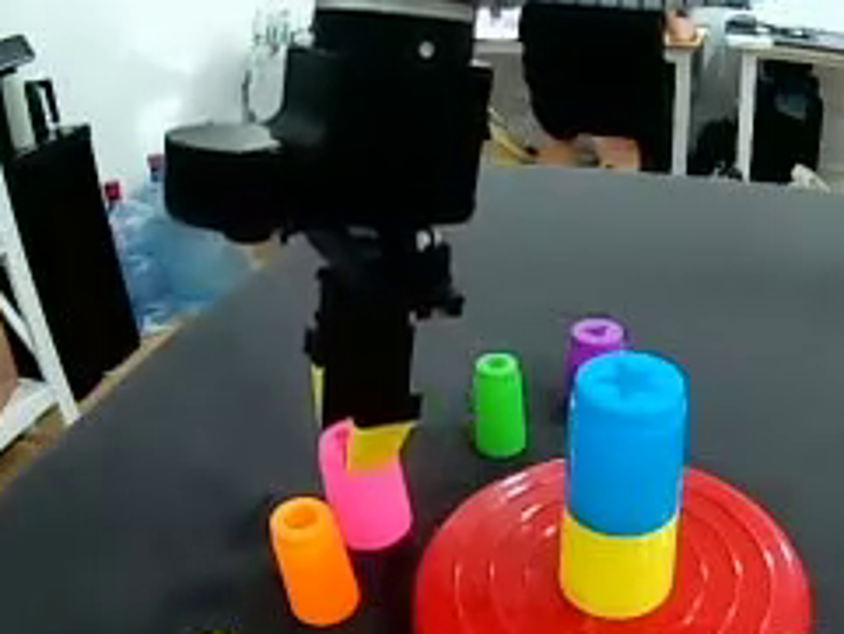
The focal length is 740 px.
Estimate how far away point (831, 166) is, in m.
2.413
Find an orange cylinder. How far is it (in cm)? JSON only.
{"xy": [306, 537], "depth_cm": 28.9}
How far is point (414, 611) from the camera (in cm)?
29.5
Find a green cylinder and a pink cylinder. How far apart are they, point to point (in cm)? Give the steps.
Green cylinder: at (502, 401), depth ≈ 39.5 cm
Pink cylinder: at (369, 502), depth ≈ 33.4 cm
Difference across the image ≈ 7.6 cm
Depth difference = 39.5 - 33.4 = 6.1 cm
Total distance = √(difference across the image² + depth difference²) = √(7.6² + 6.1²) = 9.7 cm
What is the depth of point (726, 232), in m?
0.683
